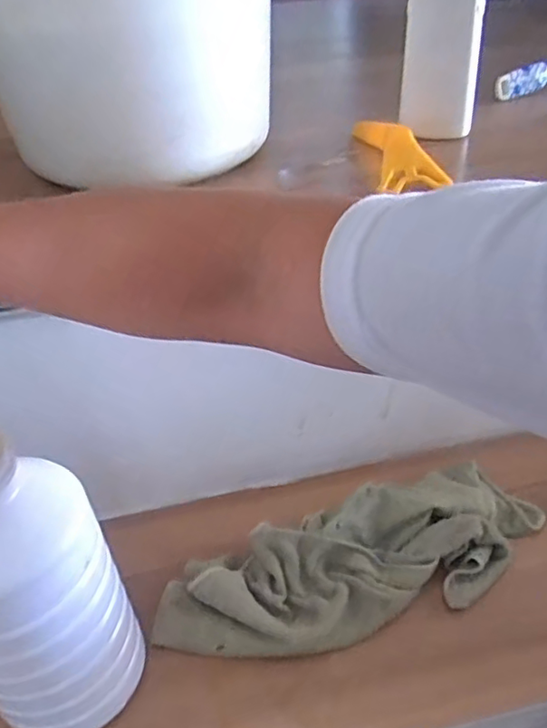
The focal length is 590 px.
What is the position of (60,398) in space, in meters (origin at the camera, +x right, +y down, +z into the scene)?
(-0.156, 0.027, 0.437)

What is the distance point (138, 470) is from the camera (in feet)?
1.60

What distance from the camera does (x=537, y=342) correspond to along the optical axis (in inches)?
7.72

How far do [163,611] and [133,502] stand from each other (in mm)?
113

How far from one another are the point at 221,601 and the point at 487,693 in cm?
18.4

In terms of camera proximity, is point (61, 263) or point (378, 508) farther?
point (378, 508)

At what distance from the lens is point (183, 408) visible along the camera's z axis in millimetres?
461

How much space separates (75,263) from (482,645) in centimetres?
35.0

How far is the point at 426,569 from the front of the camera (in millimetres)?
406

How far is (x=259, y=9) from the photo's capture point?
18.95 inches

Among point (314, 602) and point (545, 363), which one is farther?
point (314, 602)

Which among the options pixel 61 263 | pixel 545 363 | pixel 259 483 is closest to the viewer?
pixel 545 363

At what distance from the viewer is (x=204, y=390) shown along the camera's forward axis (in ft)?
1.48

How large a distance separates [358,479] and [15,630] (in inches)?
12.31

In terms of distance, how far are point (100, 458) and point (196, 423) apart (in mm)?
83

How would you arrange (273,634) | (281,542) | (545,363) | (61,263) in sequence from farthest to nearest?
1. (281,542)
2. (273,634)
3. (61,263)
4. (545,363)

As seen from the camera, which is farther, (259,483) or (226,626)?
(259,483)

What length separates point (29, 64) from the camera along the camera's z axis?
0.45 m

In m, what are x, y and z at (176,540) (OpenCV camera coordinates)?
(-0.081, 0.148, 0.484)

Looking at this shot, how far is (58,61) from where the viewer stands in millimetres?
443

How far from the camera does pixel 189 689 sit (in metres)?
0.37

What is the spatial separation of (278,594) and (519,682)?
0.554ft

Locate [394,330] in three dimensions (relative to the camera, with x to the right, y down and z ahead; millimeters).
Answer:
(47, -12, 225)
